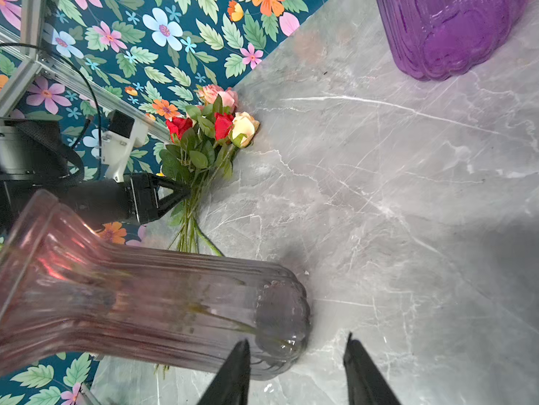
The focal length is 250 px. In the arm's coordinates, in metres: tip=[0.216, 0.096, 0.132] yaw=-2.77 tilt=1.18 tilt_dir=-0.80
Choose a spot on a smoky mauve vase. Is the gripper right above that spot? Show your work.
Smoky mauve vase: at (73, 291)
Going straight down, the gripper lands at: (411, 366)
Gap right in the image: about -0.098 m
Gap up in the image: about 0.026 m
Image right, in the arm's axes = (cos(yaw), sin(yaw)) = (cos(-2.77), sin(-2.77)) = (-0.932, -0.363)
Image up, in the arm's axes = (-sin(yaw), cos(yaw)) = (0.363, -0.932)
Move = gap right * image right + gap up * image up = -0.098 * (-0.932, -0.363) + 0.026 * (0.363, -0.932) = (0.101, 0.011) m
Goal = tip + move = (0.216, 0.096) + (0.101, 0.011) = (0.317, 0.107) m
Length of the move = sqrt(0.101^2 + 0.011^2) = 0.102 m
Lined up (within 0.02 m)? 0.102 >= 0.02, so no
